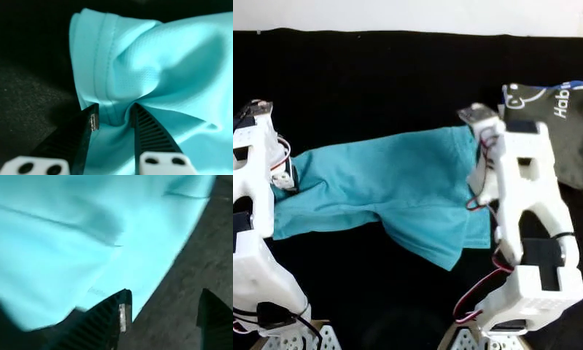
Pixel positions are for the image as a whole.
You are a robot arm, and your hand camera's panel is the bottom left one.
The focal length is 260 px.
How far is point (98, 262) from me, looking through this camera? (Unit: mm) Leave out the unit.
171
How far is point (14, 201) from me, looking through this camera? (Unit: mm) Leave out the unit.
159
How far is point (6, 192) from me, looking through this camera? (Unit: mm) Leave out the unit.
156
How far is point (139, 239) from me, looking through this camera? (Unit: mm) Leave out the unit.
160
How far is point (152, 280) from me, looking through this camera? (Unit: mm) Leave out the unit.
173
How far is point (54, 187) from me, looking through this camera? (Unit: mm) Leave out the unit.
151
